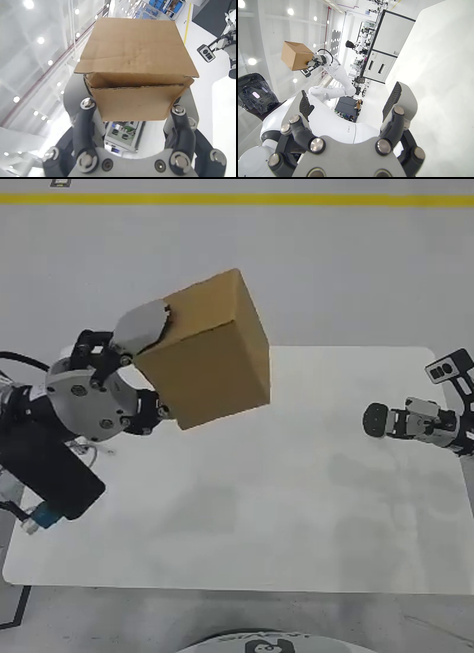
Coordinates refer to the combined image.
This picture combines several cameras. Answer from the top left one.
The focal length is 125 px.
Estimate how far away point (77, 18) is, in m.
7.031
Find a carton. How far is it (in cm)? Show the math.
Position in the image: (133, 64)
Edges: (74, 69), (196, 69)
Size in pixels = 196 − 74 = 122 px
Real size ≈ 8.6 cm
Depth = focal length × real size / size in pixels = 125 × 8.6 / 122 = 8.8 cm
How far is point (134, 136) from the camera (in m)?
3.129
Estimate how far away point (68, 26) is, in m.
6.879
